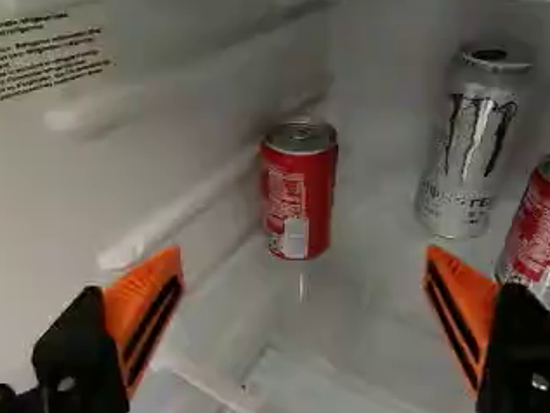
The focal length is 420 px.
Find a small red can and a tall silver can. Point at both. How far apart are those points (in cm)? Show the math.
Small red can: at (299, 191), depth ≈ 29.4 cm
Tall silver can: at (474, 143), depth ≈ 30.2 cm
Offset in the image plane ≈ 13.2 cm
Depth offset = 30.2 − 29.4 = 0.8 cm
Total distance = √(offset in the image plane² + depth offset²) = √(13.2² + 0.8²) = 13.2 cm
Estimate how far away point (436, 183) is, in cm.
33.8
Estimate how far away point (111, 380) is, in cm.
12.4
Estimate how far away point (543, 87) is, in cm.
32.6
